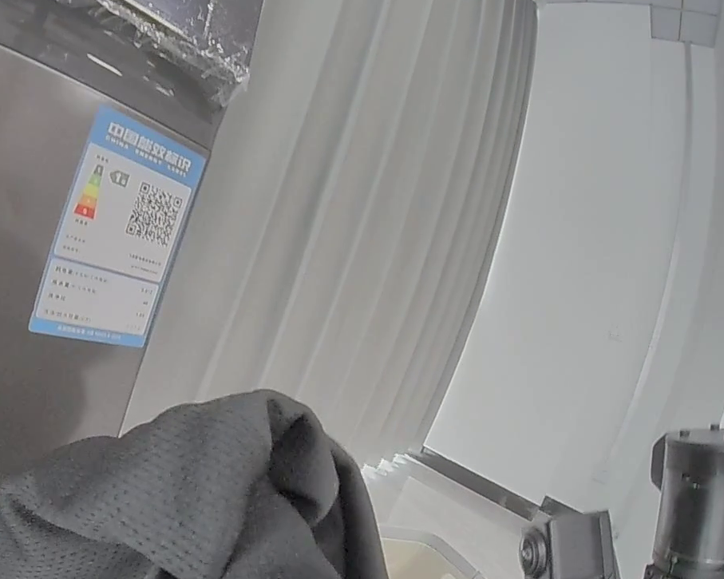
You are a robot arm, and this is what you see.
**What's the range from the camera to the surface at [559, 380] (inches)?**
Approx. 85.3 in.

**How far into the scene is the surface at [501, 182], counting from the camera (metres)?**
Approx. 2.231 m.

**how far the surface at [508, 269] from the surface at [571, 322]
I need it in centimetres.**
Approx. 43.4 cm.

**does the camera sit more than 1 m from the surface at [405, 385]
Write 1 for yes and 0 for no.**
1

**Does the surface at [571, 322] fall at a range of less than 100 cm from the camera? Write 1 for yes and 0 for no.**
0

